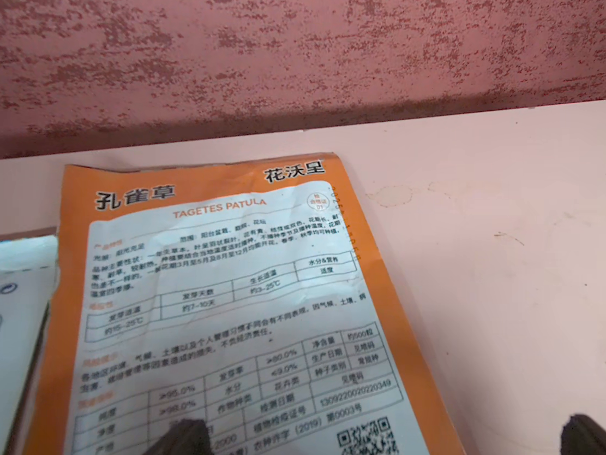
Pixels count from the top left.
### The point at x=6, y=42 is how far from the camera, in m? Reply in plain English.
The depth of the point at x=6, y=42 is 0.280 metres.

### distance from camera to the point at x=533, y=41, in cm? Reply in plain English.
The z-distance from the camera to the point at x=533, y=41 is 34.9 centimetres.

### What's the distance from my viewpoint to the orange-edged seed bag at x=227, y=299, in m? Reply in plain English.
The orange-edged seed bag at x=227, y=299 appears at a camera distance of 0.133 metres.

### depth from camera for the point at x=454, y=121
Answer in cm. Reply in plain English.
Seen from the camera, the point at x=454, y=121 lies at a depth of 20.2 centimetres.

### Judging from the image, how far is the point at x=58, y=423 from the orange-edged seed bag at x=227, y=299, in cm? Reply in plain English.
The segment joining the point at x=58, y=423 and the orange-edged seed bag at x=227, y=299 has a length of 5.0 centimetres.

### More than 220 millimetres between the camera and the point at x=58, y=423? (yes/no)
no

